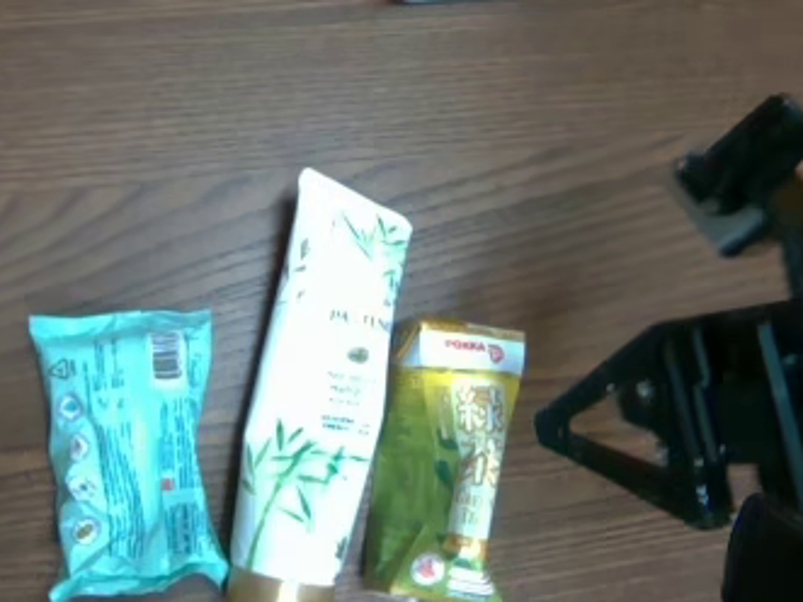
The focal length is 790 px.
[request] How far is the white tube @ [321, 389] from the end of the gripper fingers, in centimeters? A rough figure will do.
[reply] about 27cm
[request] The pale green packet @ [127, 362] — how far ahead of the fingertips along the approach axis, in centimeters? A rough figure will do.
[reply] about 24cm
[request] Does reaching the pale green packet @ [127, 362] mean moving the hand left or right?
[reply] left
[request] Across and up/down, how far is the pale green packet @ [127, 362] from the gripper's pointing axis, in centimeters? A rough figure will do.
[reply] 8cm to the left, 13cm down
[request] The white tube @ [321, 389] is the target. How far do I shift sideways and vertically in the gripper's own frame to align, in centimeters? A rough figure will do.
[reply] 1cm to the right, 14cm down
